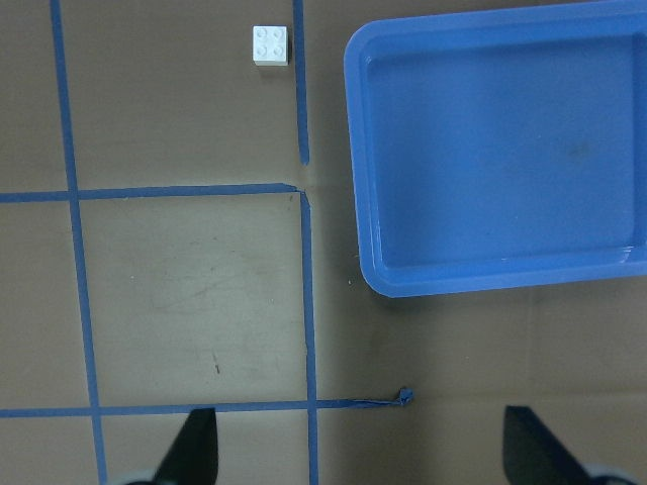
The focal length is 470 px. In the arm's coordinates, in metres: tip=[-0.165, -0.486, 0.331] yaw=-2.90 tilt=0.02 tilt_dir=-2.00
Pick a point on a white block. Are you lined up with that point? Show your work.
White block: pixel (270, 37)
Spot straight below the gripper: (336, 267)
Gap right in the picture: about -0.058 m
Gap up in the picture: about 0.229 m
Picture right, in the arm's axes = (cos(yaw), sin(yaw)) = (cos(-2.90), sin(-2.90)) = (-0.971, -0.239)
Picture up, in the arm's axes = (-sin(yaw), cos(yaw)) = (0.239, -0.971)
Move = gap right * picture right + gap up * picture up = -0.058 * (-0.971, -0.239) + 0.229 * (0.239, -0.971) = (0.111, -0.208) m
New position = tip + move = (-0.165, -0.486) + (0.111, -0.208) = (-0.054, -0.694) m
Distance to move = sqrt(0.111^2 + (-0.208)^2) = 0.236 m
Lined up (within 0.02 m)? 0.236 >= 0.02, so no
